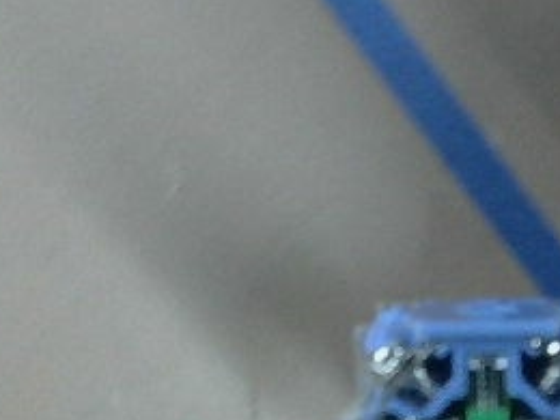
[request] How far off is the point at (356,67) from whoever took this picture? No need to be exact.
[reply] roughly 205 mm
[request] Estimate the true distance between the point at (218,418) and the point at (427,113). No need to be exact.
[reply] roughly 79 mm
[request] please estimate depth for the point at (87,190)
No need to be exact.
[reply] roughly 219 mm
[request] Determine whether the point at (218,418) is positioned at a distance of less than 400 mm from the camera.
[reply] yes
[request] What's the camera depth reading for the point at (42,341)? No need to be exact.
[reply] roughly 224 mm
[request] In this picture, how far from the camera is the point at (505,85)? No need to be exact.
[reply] roughly 198 mm
